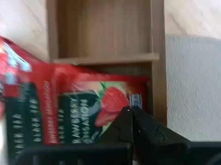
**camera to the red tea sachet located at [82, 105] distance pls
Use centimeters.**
Maybe 10.4 cm.

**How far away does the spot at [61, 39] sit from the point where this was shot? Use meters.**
Depth: 0.149 m.

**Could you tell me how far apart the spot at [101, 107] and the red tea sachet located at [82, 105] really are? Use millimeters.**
~13 mm

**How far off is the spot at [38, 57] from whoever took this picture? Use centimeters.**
It's 16.2 cm away.

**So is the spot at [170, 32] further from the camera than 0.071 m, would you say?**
Yep.

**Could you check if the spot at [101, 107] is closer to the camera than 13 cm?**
Yep.

